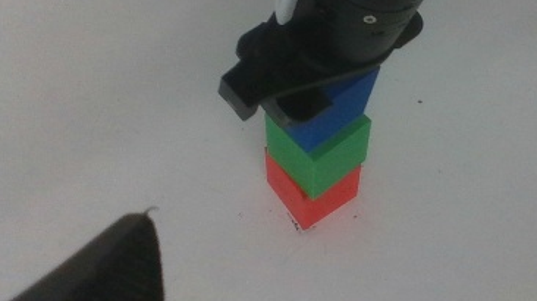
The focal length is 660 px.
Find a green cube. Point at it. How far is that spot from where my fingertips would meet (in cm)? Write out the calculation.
Where the fingertips would meet: at (368, 249), depth ≈ 11.9 cm
Green cube: at (316, 168), depth ≈ 42.0 cm
Ahead = object depth - fingertip depth = 42.0 - 11.9 = 30.1 cm
Right of the fingertips ≈ -2.4 cm
Down from the fingertips ≈ 2.1 cm
Distance = √(ahead² + right² + down²) = √(30.1² + (-2.4)² + 2.1²) = 30.3 cm
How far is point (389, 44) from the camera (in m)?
0.313
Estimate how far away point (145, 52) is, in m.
0.586
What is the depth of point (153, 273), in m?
0.113
